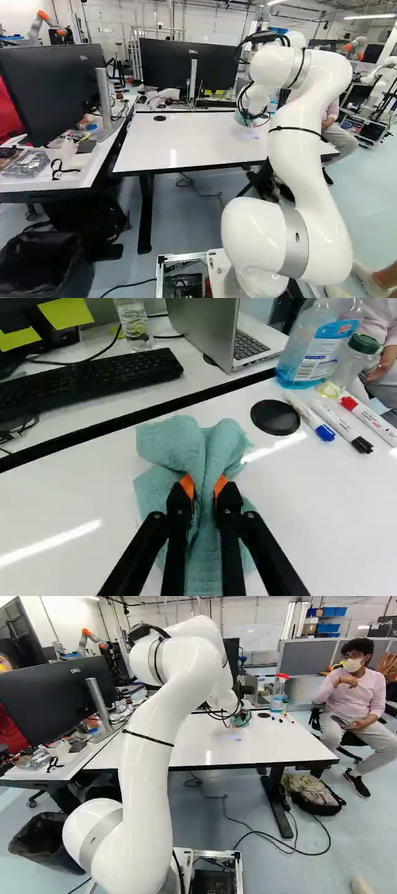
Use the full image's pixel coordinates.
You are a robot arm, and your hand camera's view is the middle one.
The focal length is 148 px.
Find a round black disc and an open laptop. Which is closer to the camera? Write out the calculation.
Round black disc: pixel (276, 416), depth ≈ 27.2 cm
Open laptop: pixel (205, 329), depth ≈ 31.7 cm
Depths: 27.2 < 31.7
Closer to the camera: round black disc
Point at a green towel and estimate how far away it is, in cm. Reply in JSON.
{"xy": [167, 443], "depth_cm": 17.9}
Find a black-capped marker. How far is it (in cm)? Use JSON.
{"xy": [337, 423], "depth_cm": 24.9}
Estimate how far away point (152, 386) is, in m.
0.312
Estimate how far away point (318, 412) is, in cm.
27.0
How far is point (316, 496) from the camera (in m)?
0.201
